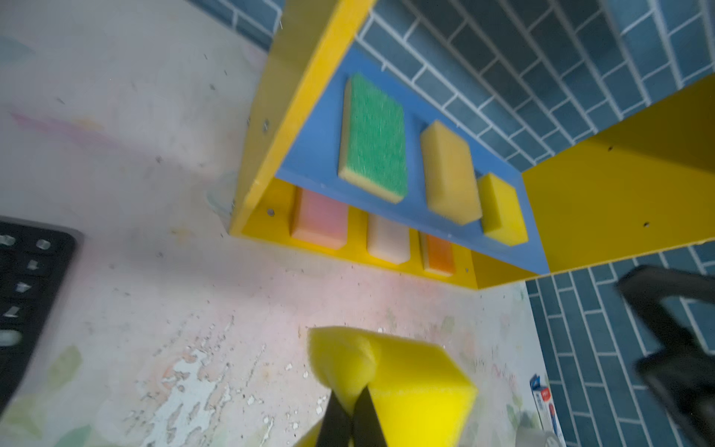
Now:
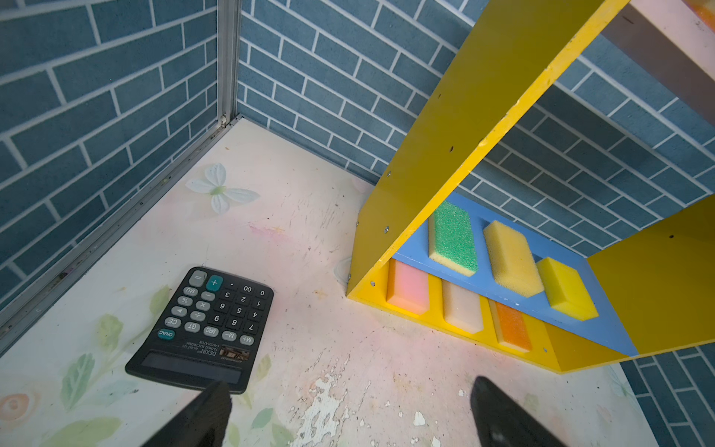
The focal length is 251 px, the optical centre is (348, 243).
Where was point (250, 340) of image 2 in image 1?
[11, 336]
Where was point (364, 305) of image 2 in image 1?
[257, 243]
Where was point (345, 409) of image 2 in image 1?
[224, 390]
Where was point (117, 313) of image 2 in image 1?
out of view
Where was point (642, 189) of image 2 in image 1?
[590, 91]
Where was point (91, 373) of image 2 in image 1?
out of view
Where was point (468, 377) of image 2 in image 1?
[389, 312]
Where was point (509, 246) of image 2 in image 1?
[450, 159]
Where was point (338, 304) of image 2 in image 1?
[214, 246]
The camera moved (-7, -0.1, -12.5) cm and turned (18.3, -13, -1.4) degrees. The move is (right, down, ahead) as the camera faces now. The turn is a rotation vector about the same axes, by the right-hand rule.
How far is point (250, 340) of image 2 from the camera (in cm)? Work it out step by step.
In image 1: (11, 336)
Lens distortion: small, but non-square pixels can throw off triangulation
Estimated depth: about 32.2 cm
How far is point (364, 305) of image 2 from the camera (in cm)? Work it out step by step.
In image 1: (257, 243)
Lens distortion: small
With the camera's turn undone = (257, 243) rotated by (-18.3, 13, 1.4) degrees = (314, 322)
Disparity in x = 314 - 364 = -50 px
Pixels from centre = 314 - 348 = -34 px
Depth = (focal length * move right - pixels from centre * move ahead) / disparity = (251 * (-7) - (-34) * (-12.5)) / (-50) = (-1757 - 425) / (-50) = -2182 / (-50) = 43.6 cm
